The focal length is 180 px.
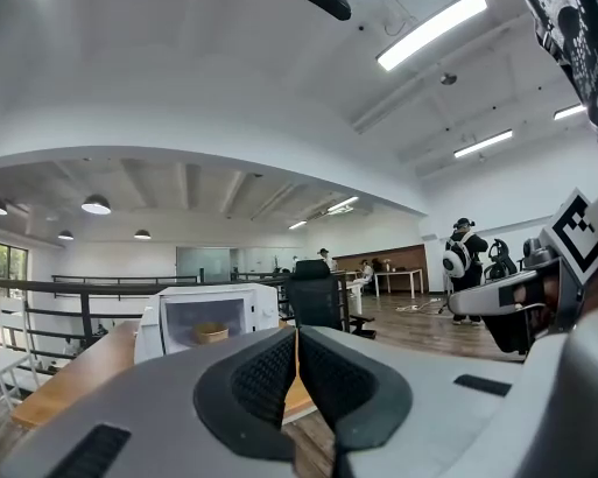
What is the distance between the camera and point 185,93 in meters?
1.380

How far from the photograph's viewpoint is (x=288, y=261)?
219.21 inches

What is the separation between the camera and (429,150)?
128.23 inches

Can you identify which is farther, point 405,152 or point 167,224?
point 167,224

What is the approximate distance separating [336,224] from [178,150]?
4.890 m

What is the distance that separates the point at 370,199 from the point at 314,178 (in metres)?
1.329

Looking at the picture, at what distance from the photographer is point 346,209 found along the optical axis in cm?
524.1

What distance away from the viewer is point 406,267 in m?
4.656

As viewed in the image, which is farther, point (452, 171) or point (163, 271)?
point (163, 271)

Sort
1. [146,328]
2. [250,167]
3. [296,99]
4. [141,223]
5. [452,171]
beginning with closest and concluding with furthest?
[146,328], [250,167], [296,99], [452,171], [141,223]

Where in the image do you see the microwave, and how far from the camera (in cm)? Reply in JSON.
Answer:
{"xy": [230, 307], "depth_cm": 63.2}

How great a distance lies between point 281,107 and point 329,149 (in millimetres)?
885

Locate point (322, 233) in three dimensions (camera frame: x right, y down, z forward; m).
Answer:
(0.754, -0.171, 5.626)

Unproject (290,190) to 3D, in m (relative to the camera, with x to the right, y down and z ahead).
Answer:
(-0.236, -1.412, 4.992)

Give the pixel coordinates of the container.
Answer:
(210, 332)

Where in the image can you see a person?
[463,262]

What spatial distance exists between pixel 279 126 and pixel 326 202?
3672 millimetres

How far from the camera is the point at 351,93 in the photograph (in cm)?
239.6

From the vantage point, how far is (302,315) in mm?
1438

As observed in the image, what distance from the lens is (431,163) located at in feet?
12.273
